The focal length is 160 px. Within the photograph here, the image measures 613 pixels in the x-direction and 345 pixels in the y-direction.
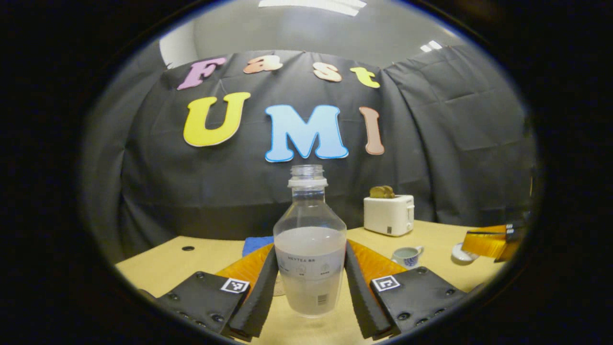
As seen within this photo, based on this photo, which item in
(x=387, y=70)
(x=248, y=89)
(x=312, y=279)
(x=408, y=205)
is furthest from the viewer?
(x=387, y=70)

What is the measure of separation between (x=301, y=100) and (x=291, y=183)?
729 millimetres

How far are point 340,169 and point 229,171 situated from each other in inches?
19.26

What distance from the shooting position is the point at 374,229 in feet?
1.939

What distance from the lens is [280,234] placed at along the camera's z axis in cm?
11.1

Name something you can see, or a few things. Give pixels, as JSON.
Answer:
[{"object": "water bottle", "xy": [310, 249]}]

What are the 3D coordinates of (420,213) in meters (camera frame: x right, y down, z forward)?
(0.592, 0.232, 0.610)

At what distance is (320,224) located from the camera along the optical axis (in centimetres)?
10.8

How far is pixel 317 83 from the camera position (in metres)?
0.758

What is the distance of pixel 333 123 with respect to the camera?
2.339 ft

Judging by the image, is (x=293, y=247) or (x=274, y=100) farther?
(x=274, y=100)

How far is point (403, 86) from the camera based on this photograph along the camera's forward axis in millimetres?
758

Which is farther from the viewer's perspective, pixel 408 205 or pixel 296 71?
pixel 296 71

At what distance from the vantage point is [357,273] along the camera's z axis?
0.079 metres

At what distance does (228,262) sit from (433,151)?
42.86 inches

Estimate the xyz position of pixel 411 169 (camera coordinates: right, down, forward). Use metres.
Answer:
(0.585, -0.031, 0.706)

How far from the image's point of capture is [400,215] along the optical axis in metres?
0.475

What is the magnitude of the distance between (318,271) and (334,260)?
0.052 feet
